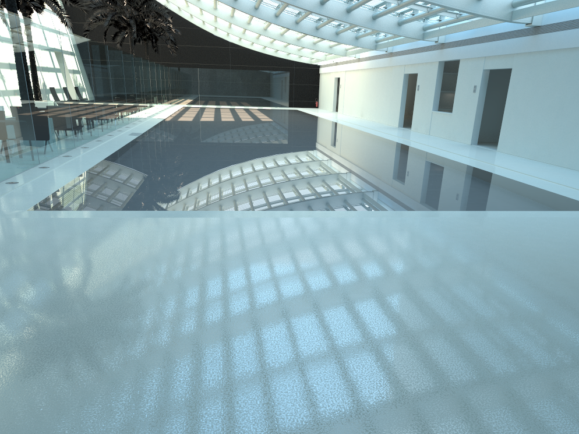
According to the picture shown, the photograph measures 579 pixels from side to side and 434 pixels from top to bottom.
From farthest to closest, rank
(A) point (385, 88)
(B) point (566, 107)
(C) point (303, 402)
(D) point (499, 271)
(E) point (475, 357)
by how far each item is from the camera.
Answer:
(A) point (385, 88) → (B) point (566, 107) → (D) point (499, 271) → (E) point (475, 357) → (C) point (303, 402)

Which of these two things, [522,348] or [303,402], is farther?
[522,348]

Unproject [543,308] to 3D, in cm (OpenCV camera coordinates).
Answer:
(207, 74, 407)

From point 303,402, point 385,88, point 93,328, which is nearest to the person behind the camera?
point 303,402

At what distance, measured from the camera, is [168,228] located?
242 inches

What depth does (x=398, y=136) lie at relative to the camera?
65.2ft

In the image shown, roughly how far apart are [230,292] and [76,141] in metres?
10.8

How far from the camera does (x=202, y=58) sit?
42.7 m

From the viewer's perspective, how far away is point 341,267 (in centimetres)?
492

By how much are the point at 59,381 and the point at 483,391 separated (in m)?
2.45

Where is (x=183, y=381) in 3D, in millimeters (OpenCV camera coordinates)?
(-618, 947, 2842)

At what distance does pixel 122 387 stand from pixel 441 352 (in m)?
2.03

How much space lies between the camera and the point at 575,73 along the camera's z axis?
12.6 metres

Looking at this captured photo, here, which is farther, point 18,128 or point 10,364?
point 18,128

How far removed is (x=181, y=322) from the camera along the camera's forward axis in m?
3.62

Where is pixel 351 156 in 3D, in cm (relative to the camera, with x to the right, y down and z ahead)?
(164, -155, 1391)

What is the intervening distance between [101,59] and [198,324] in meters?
15.6

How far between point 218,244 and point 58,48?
930 cm

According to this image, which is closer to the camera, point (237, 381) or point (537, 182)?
point (237, 381)

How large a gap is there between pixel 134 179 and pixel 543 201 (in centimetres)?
717

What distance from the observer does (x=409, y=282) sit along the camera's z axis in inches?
180

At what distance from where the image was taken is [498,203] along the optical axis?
334 inches

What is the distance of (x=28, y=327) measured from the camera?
3.46 metres
